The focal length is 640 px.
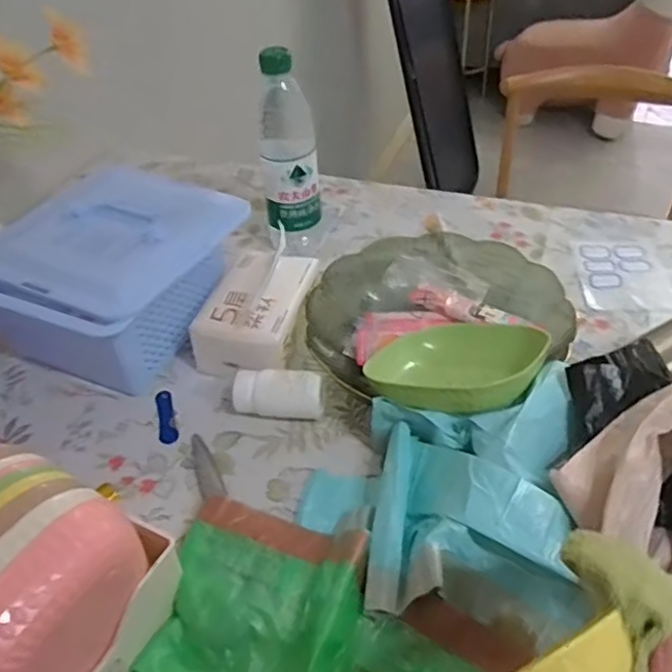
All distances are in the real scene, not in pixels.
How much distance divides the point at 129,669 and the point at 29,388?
320 millimetres

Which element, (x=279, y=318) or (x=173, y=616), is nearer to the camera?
(x=173, y=616)

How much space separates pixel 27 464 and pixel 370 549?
0.757 feet

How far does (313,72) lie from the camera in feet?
5.95

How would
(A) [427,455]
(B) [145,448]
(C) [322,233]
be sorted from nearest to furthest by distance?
(A) [427,455] → (B) [145,448] → (C) [322,233]

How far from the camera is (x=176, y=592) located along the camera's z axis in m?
0.44

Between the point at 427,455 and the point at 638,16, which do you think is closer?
the point at 427,455

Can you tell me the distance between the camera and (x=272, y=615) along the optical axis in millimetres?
431

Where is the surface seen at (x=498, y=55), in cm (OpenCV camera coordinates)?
(65.0, -112.3, 257.2)

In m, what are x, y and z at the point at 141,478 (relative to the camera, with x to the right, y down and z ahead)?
(-0.165, 0.121, 0.546)

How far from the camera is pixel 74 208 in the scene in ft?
2.12

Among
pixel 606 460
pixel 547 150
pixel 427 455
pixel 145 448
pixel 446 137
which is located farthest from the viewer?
pixel 547 150

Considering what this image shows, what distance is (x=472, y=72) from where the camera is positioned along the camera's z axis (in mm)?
2715

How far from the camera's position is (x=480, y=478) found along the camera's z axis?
453 millimetres

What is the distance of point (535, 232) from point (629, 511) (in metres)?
0.42

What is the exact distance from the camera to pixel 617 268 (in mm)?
707

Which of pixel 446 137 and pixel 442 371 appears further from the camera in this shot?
pixel 446 137

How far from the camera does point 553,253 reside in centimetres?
72.8

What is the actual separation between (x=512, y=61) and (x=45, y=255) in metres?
2.31

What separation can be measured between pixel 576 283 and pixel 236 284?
359mm

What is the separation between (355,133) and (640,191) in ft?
4.01

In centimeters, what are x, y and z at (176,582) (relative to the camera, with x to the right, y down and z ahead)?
(-10.8, 16.7, 43.7)

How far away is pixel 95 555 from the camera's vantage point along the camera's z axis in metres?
0.36
